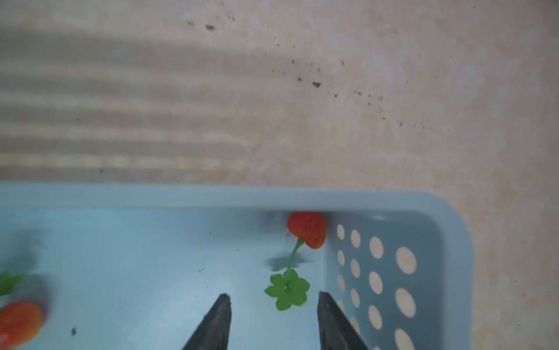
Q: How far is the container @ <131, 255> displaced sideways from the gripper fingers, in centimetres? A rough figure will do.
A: Probably 9 cm to the left.
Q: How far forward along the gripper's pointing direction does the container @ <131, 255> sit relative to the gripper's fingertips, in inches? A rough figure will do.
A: That'd be 1 in.
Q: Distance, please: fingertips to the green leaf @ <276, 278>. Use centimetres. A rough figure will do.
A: I'd put it at 3 cm.
